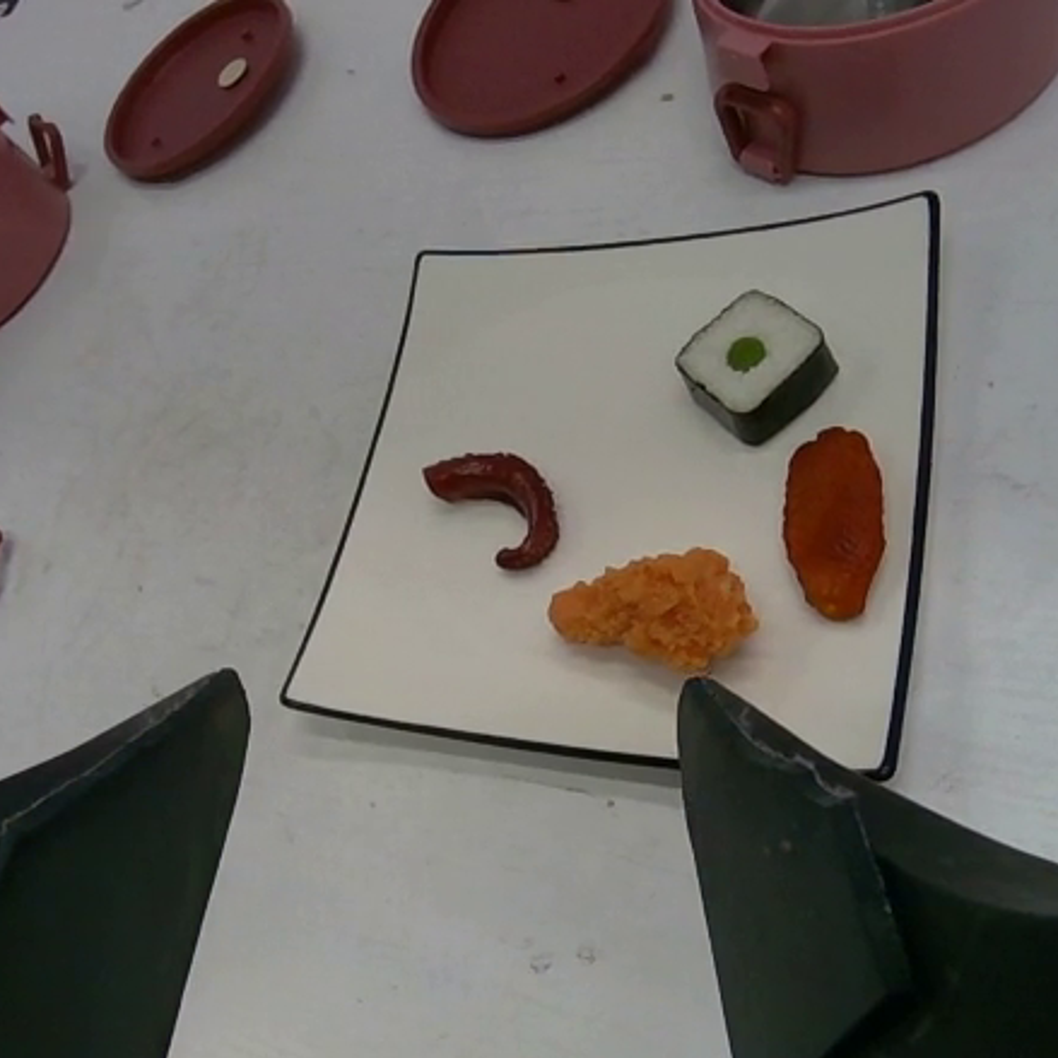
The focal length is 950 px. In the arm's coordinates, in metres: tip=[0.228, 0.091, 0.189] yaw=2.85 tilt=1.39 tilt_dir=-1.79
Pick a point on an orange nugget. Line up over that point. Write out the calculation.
Orange nugget: pixel (832, 507)
Spot straight below the gripper: (690, 892)
Error right in the picture ≈ 0.061 m
Error up in the picture ≈ 0.109 m
Picture right, in the arm's axes = (cos(yaw), sin(yaw)) = (cos(2.85), sin(2.85)) = (-0.958, 0.287)
Picture up, in the arm's axes = (-sin(yaw), cos(yaw)) = (-0.287, -0.958)
Move = error right · picture right + error up · picture up = 0.061 · (-0.958, 0.287) + 0.109 · (-0.287, -0.958) = (-0.090, -0.087) m
Goal = tip + move = (0.228, 0.091) + (-0.090, -0.087) = (0.138, 0.004) m
Distance to move = √((-0.090)² + (-0.087)²) = 0.125 m
Already lined up (within 0.02 m)? 0.125 ≥ 0.02, so no
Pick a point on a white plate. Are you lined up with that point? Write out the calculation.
White plate: pixel (538, 355)
Spot straight below the gripper: (690, 892)
Error right in the picture ≈ -0.042 m
Error up in the picture ≈ 0.218 m
Picture right, in the arm's axes = (cos(yaw), sin(yaw)) = (cos(2.85), sin(2.85)) = (-0.958, 0.287)
Picture up, in the arm's axes = (-sin(yaw), cos(yaw)) = (-0.287, -0.958)
Move = error right · picture right + error up · picture up = -0.042 · (-0.958, 0.287) + 0.218 · (-0.287, -0.958) = (-0.022, -0.221) m
Goal = tip + move = (0.228, 0.091) + (-0.022, -0.221) = (0.206, -0.130) m
Distance to move = √((-0.022)² + (-0.221)²) = 0.222 m
Lined up (within 0.02 m)? 0.222 ≥ 0.02, so no
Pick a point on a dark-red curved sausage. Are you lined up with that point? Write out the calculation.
Dark-red curved sausage: pixel (507, 480)
Spot straight below the gripper: (690, 892)
Error right in the picture ≈ -0.051 m
Error up in the picture ≈ 0.150 m
Picture right, in the arm's axes = (cos(yaw), sin(yaw)) = (cos(2.85), sin(2.85)) = (-0.958, 0.287)
Picture up, in the arm's axes = (-sin(yaw), cos(yaw)) = (-0.287, -0.958)
Move = error right · picture right + error up · picture up = -0.051 · (-0.958, 0.287) + 0.150 · (-0.287, -0.958) = (0.006, -0.158) m
Goal = tip + move = (0.228, 0.091) + (0.006, -0.158) = (0.234, -0.067) m
Distance to move = √(0.006² + (-0.158)²) = 0.158 m
Lined up (within 0.02 m)? 0.158 ≥ 0.02, so no
